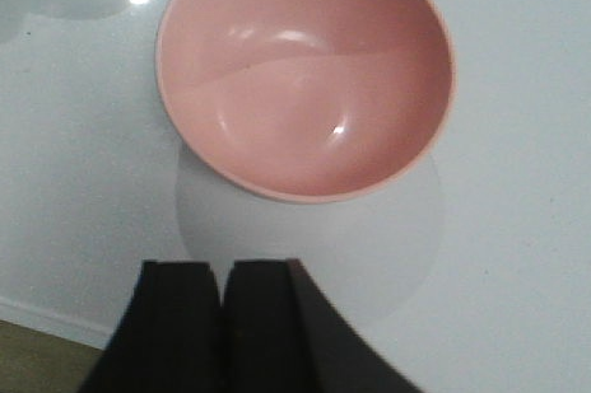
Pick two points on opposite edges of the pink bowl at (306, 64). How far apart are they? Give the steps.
Physical span ≈ 13.3 cm
Edge pixels: (157, 67), (452, 67)
Span in pixels = 452 − 157 = 295 px
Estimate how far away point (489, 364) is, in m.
0.294
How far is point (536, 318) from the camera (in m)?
0.301
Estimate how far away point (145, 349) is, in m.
0.086
